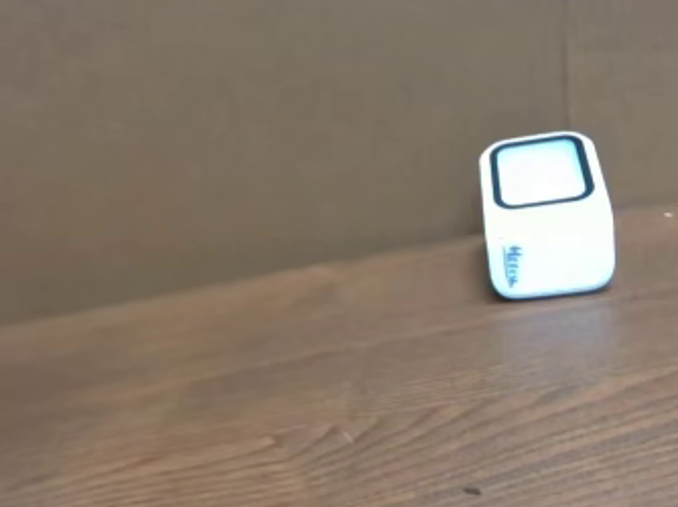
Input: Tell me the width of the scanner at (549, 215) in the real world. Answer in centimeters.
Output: 9.0 cm.
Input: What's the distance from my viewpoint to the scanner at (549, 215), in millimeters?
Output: 471 mm.
